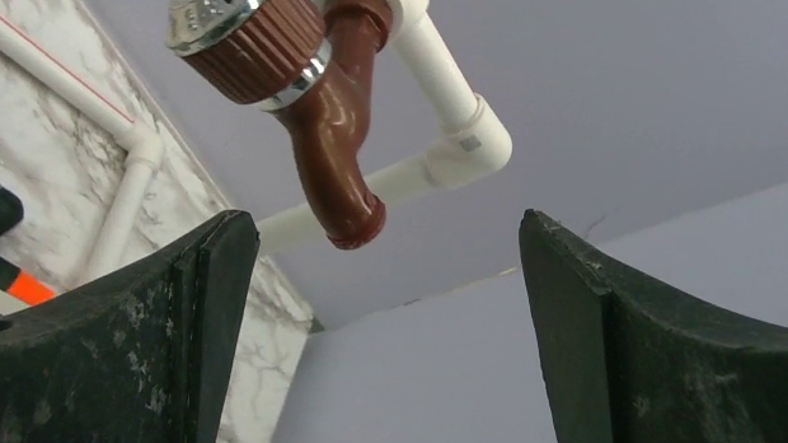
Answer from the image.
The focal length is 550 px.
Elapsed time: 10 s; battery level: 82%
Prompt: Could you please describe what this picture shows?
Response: A brown tap attached to white pipes is seen at a tilted angle between two dark gripper fingers, with a plain greyish wall and a white marble-patterned surface behind it.

Prompt: Determine the axial distance between the fingertips and the corner elbow at [470, 147]. (in inches)
Response: 4.6

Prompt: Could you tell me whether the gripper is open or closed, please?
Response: It is open.

Prompt: Tell me the sideways offset of the corner elbow at [470, 147] relative to the end effector. (in inches) Count right as positive.
Response: 1.7

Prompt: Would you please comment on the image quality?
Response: The image is somewhat soft, but the main shapes are clear.

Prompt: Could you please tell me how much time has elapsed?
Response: 10 s

